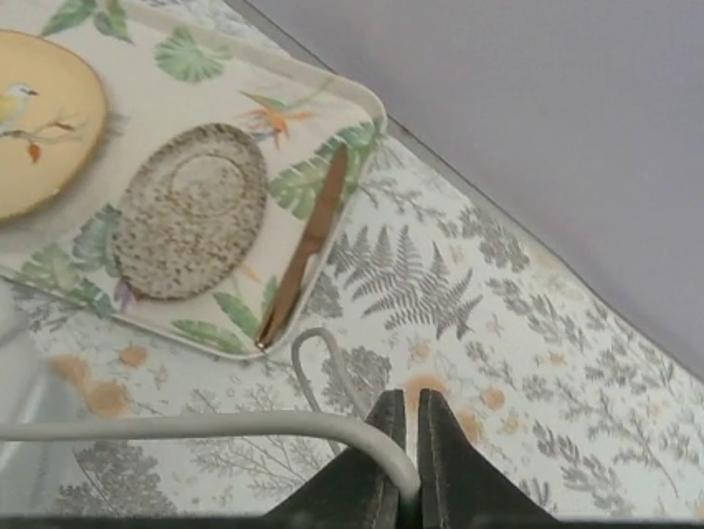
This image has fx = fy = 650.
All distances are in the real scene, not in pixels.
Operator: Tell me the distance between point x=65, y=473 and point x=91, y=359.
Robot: 4 inches
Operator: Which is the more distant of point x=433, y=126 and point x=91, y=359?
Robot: Point x=433, y=126
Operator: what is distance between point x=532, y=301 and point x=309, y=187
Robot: 9 inches
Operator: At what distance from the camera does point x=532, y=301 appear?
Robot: 23 inches
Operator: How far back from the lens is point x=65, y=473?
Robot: 19 inches
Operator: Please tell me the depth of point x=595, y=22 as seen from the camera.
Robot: 18 inches
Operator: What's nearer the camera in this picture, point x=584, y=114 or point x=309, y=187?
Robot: Point x=584, y=114
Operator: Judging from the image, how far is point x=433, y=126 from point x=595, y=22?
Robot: 9 inches
